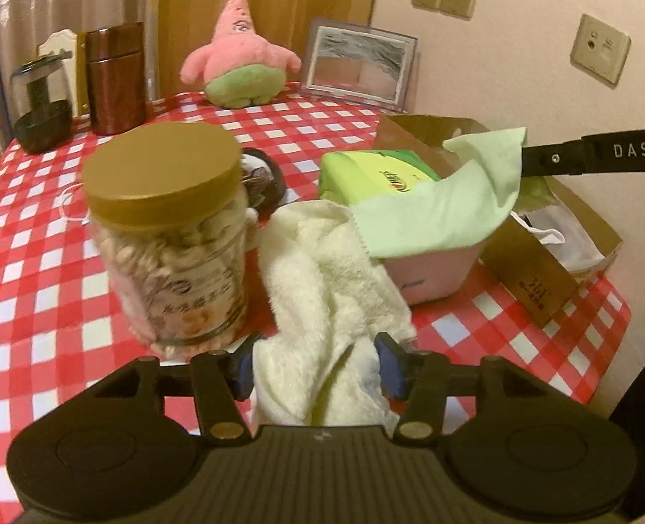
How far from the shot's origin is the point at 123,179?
0.129 meters

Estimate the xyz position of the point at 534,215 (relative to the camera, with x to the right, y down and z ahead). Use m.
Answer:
(0.289, -0.063, 0.366)

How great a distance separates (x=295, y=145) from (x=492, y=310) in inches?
13.51

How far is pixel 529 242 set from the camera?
0.839 ft

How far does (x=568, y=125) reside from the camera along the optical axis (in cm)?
34.1

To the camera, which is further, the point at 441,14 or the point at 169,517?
the point at 441,14

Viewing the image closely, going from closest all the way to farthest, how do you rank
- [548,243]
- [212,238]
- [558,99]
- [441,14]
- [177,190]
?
[177,190] < [212,238] < [548,243] < [558,99] < [441,14]

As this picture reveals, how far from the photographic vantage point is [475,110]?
490mm

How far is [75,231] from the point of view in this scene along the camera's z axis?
27.2cm

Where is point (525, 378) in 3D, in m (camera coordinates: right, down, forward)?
(0.057, 0.033, 0.073)

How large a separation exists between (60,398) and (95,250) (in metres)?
0.153

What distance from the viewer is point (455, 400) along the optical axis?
0.669ft

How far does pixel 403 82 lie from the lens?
0.563 m

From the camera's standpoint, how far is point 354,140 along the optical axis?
0.483m

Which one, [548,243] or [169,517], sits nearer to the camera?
[169,517]

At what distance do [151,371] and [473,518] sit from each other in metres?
0.087

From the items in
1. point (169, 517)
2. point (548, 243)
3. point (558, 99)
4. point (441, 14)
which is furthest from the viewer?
point (441, 14)

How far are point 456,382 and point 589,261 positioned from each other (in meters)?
0.370

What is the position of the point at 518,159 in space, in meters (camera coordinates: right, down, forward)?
(0.119, -0.062, 0.163)

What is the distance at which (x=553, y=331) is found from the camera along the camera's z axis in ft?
0.849

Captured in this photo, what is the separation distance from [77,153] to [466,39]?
698mm

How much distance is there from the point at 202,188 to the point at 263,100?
19.28 inches

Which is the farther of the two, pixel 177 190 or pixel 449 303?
pixel 449 303
